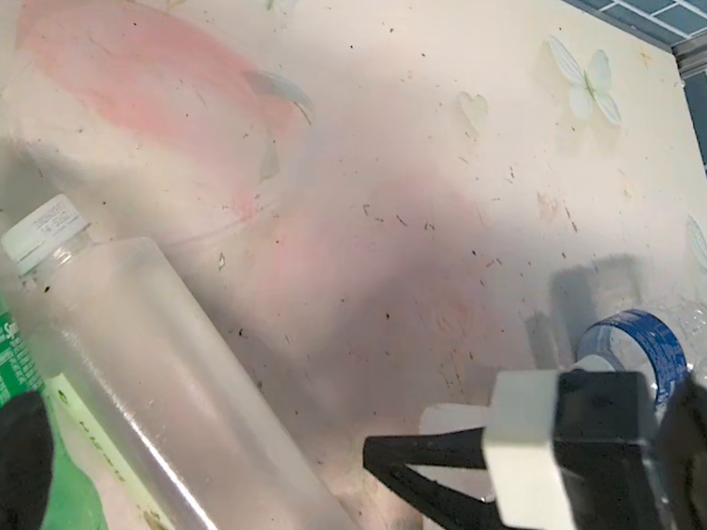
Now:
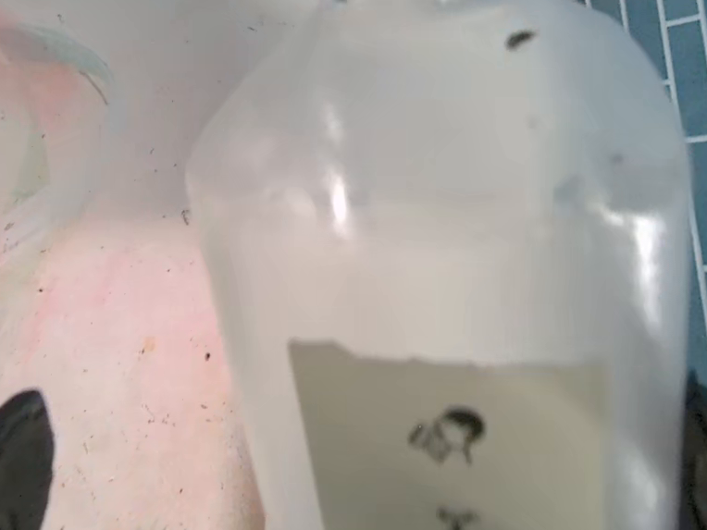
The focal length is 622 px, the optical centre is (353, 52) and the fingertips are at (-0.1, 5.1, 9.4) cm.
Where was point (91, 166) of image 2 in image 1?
[303, 165]
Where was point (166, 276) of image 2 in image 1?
[353, 248]
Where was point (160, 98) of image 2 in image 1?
[344, 123]
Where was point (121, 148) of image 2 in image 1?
[321, 155]
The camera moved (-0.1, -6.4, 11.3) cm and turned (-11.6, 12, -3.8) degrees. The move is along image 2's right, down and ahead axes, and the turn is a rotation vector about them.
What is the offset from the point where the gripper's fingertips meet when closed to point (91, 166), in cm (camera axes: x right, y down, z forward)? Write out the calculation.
Same point in image 1: (303, 165)
Lens distortion: small
Corrected for the turn = (303, 165) rotated by (11.6, -12, 3.8) degrees = (166, 31)
Disparity in y = 31 - 166 = -135 px
Pixels from centre = 31 - 52 = -21 px
Depth = (focal length * move down - pixels from centre * move ahead) / disparity = (622 * (-6.4) - (-21) * 11.3) / (-135) = (-3980.8 - (-237.3)) / (-135) = -3743.5 / (-135) = 27.7 cm
Right of the camera: about -11.6 cm
Down from the camera: about 4.7 cm
Offset = (right, down, depth) - fingertips = (-11.6, 4.7, 27.7) - (-0.1, 5.1, 9.4) = (-11.5, -0.4, 18.3) cm
Between the fingers? no
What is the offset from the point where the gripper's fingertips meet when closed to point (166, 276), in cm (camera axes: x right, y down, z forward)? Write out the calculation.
Same point in image 1: (353, 248)
Lens distortion: small
Corrected for the turn = (353, 248) rotated by (11.6, -12, 3.8) degrees = (214, 114)
Disparity in y = 114 - 276 = -162 px
Pixels from centre = 114 - 52 = 62 px
Depth = (focal length * move down - pixels from centre * move ahead) / disparity = (622 * (-6.4) - 62 * 11.3) / (-162) = (-3980.8 - 700.6) / (-162) = -4681.4 / (-162) = 28.9 cm
Right of the camera: about -8.7 cm
Down from the camera: about 9.6 cm
Offset = (right, down, depth) - fingertips = (-8.7, 9.6, 28.9) - (-0.1, 5.1, 9.4) = (-8.6, 4.5, 19.5) cm
Between the fingers? no
